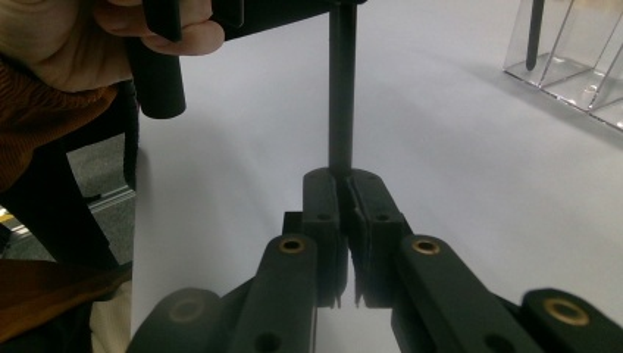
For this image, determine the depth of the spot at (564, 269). 159 mm.
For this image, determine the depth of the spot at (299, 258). 67 mm.
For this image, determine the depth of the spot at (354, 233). 86 mm.
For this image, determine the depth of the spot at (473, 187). 204 mm.
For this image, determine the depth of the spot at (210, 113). 322 mm.
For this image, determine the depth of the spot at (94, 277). 339 mm.
